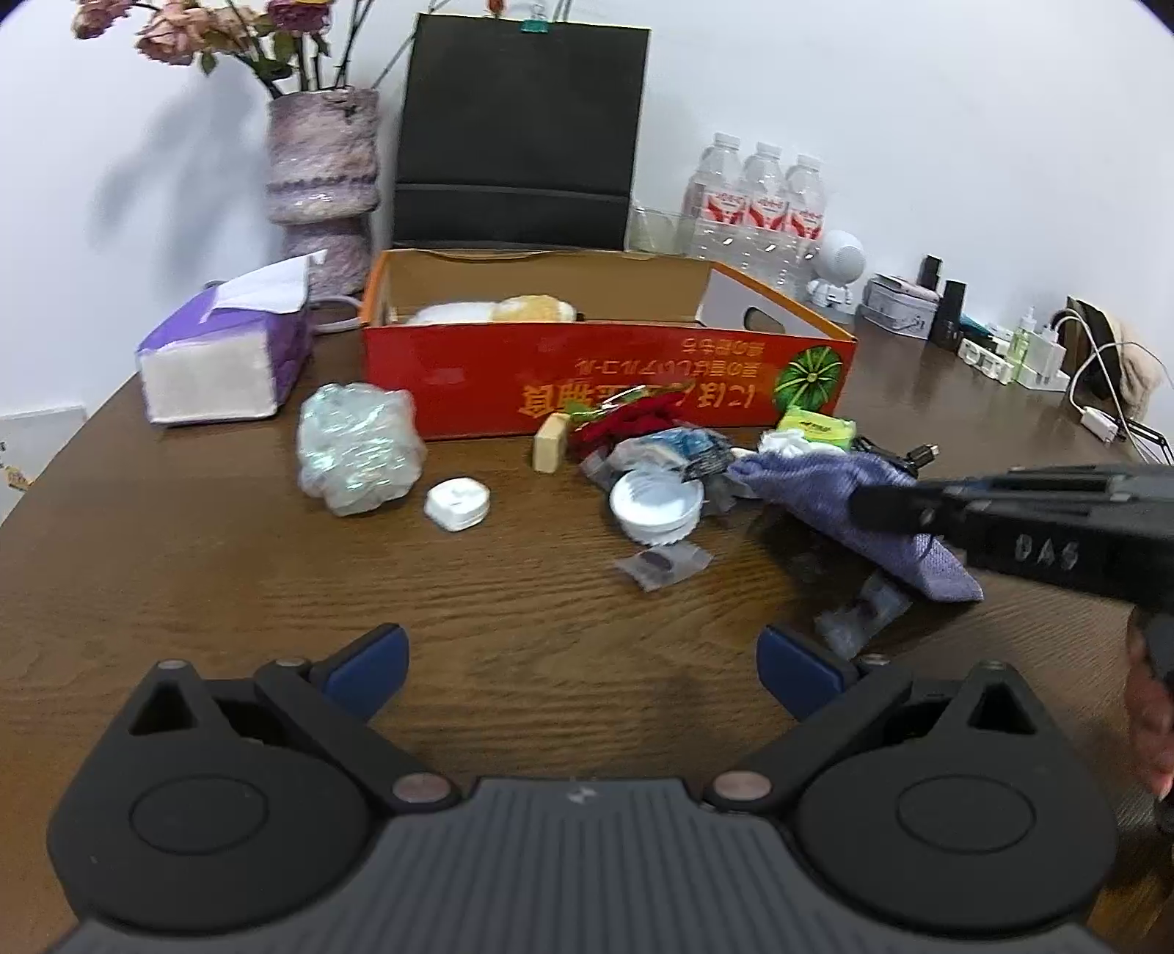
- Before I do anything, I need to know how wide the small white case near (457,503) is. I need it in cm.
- It's about 3.2 cm across.
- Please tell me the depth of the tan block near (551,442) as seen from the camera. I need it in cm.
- 28.3 cm from the camera.
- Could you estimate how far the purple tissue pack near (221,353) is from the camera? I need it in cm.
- It's 27.7 cm away.
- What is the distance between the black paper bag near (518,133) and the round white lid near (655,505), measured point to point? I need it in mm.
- Looks like 458 mm.
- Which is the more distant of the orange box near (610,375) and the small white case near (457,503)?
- The orange box sits farther back.
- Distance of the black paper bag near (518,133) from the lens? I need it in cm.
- The camera is 47.9 cm from the black paper bag near (518,133).
